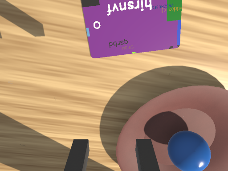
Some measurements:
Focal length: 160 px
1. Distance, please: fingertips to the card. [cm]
10.3 centimeters
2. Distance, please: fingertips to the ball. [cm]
9.9 centimeters
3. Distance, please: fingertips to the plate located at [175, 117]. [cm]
11.1 centimeters
